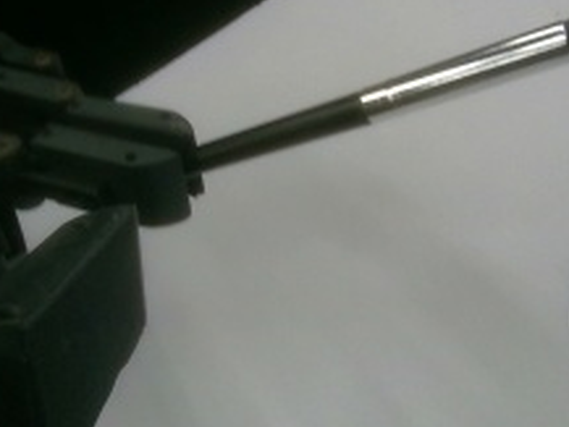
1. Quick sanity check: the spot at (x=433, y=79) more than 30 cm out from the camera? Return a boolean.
False
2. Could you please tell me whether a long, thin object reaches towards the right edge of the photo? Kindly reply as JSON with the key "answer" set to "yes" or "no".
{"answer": "yes"}
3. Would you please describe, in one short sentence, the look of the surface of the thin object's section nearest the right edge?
It is smooth and shiny, with bright streaks running along its length.
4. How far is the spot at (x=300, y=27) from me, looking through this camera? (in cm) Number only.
42.9
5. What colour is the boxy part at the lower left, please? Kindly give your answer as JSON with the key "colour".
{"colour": "dark green"}
